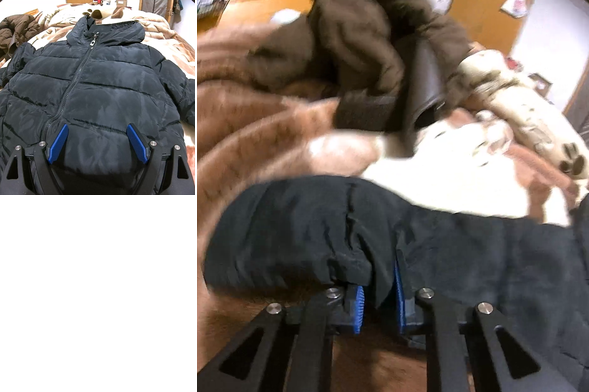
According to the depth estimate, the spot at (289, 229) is 10.9 centimetres from the camera.
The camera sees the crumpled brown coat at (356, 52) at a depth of 24.7 centimetres.
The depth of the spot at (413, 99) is 23.9 centimetres.
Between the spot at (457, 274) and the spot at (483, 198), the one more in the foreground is the spot at (457, 274).
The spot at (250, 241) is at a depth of 10.6 centimetres.
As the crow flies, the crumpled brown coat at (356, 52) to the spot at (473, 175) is 27.4 centimetres.
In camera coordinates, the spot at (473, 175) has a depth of 28.5 centimetres.
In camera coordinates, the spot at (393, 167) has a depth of 25.0 centimetres.
